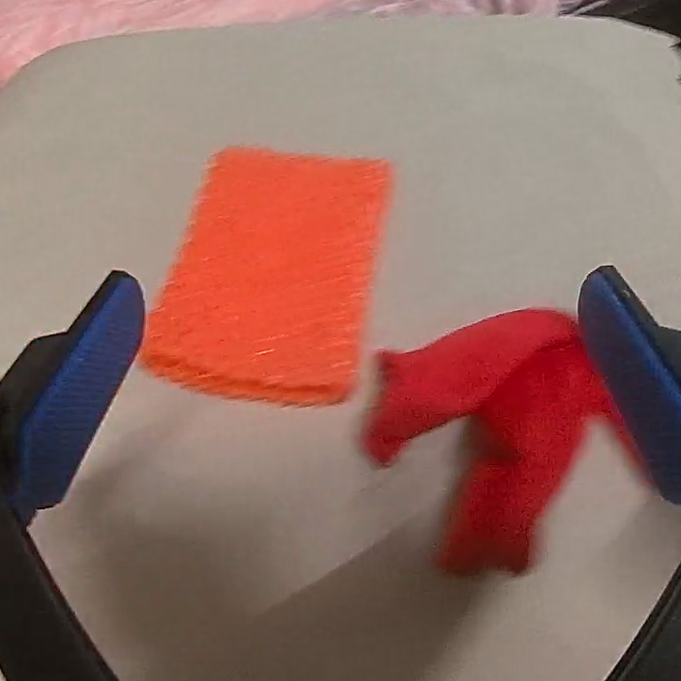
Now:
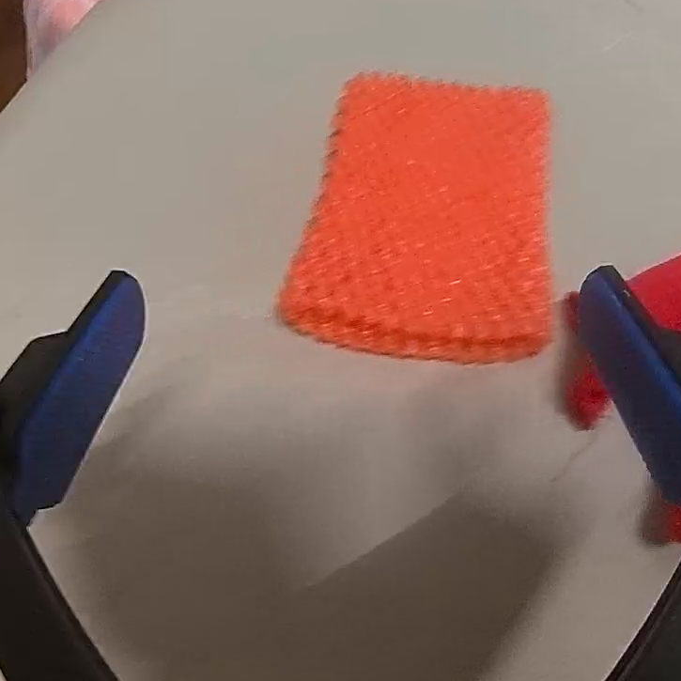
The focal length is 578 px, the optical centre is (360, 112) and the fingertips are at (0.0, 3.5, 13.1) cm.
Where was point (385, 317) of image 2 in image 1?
[217, 365]
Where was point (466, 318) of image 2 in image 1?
[283, 368]
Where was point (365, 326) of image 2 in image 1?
[200, 371]
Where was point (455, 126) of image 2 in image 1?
[302, 195]
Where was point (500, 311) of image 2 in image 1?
[313, 362]
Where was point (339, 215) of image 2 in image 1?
[191, 275]
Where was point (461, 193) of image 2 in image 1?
[297, 257]
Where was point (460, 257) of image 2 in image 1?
[287, 313]
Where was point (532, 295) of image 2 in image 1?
[342, 349]
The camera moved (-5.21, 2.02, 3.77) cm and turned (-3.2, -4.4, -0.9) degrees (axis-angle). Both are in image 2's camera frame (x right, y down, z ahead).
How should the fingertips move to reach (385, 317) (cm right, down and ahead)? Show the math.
Match in image 1: (217, 365)
Lens distortion: too large to triangulate
Depth: about 18.6 cm
Right of the camera: about 0.8 cm
Down from the camera: about 6.9 cm
From the fingertips = (right, down, depth) - fingertips = (0.8, 6.9, 18.6) - (0.0, 3.5, 13.1) = (0.8, 3.4, 5.5) cm
If I closed now, would that point be between the fingertips? no
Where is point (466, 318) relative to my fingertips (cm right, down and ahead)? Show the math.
Match in image 1: (283, 368)
Lens distortion: too large to triangulate
Depth: about 18.5 cm
Right of the camera: about 3.6 cm
Down from the camera: about 7.0 cm
From the fingertips = (right, down, depth) - fingertips = (3.6, 7.0, 18.5) - (0.0, 3.5, 13.1) = (3.6, 3.5, 5.4) cm
If I closed now, would that point be between the fingertips? no
